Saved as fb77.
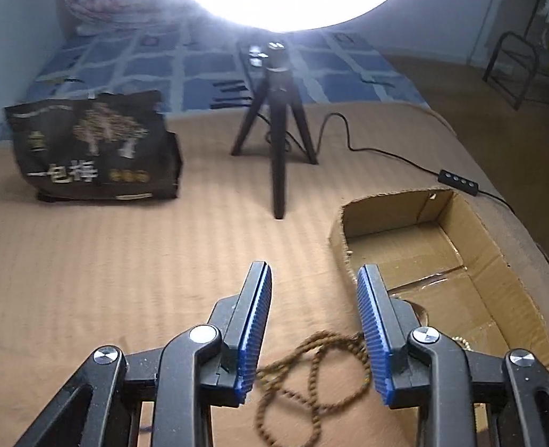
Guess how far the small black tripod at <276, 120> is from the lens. 35.2 centimeters
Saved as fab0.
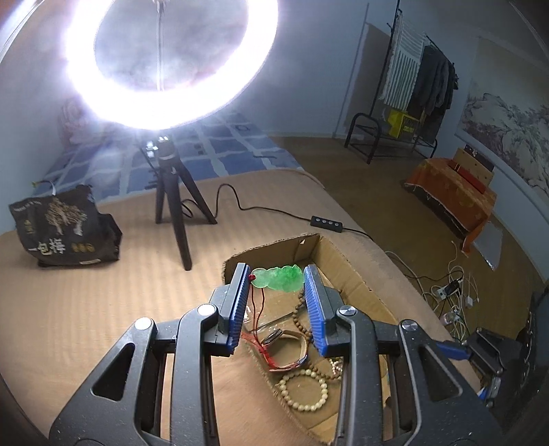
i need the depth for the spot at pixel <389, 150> 208.4 centimeters
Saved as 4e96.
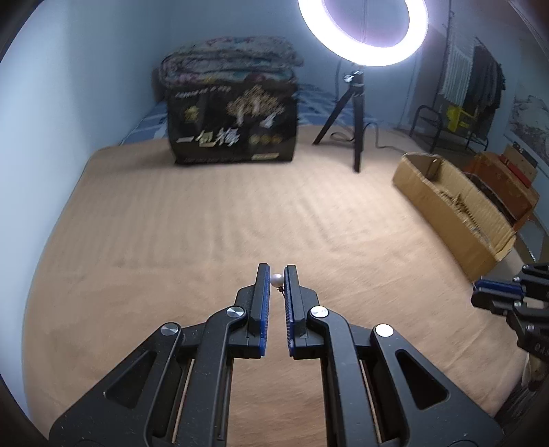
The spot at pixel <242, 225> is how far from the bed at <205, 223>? 4.8 centimeters
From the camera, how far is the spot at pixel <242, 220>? 27.2 centimeters
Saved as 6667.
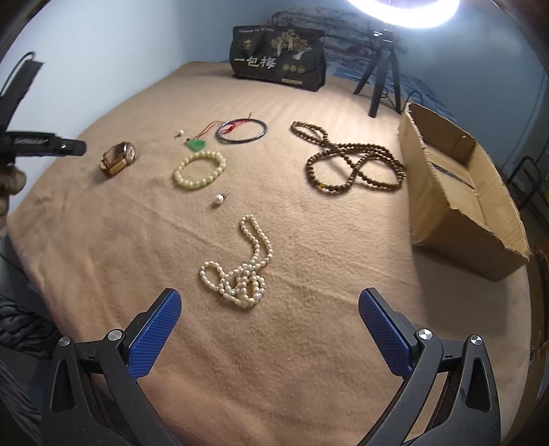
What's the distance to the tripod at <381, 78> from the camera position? 30.7 centimeters
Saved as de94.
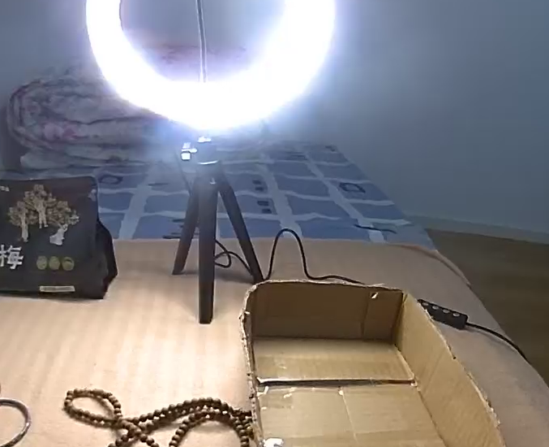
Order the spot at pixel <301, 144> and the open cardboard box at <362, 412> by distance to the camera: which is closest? The open cardboard box at <362, 412>
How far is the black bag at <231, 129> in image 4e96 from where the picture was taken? 34.4 centimeters
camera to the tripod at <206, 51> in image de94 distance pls 51.8 centimeters
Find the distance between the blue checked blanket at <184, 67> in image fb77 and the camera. 67.4 centimeters
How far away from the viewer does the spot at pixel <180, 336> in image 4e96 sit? 6.2 centimeters
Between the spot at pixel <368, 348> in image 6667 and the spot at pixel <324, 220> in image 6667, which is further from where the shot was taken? The spot at pixel <324, 220> in image 6667
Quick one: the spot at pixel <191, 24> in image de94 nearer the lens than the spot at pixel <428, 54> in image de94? Yes
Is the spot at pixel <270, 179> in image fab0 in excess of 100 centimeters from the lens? No
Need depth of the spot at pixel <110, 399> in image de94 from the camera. 38.5 centimeters
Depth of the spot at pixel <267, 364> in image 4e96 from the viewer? 15.0 centimeters
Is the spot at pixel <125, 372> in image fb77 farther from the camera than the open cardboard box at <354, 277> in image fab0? No
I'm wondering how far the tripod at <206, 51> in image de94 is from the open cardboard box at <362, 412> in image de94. 39.4 centimeters
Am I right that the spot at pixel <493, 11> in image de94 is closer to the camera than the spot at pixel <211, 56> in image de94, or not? No
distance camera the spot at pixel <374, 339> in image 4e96 6.1 centimeters
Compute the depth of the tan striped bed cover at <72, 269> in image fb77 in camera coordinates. 33.4 centimeters
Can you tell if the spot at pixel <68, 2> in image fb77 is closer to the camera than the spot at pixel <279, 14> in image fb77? No
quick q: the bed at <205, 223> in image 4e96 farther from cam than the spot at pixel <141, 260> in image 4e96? Yes
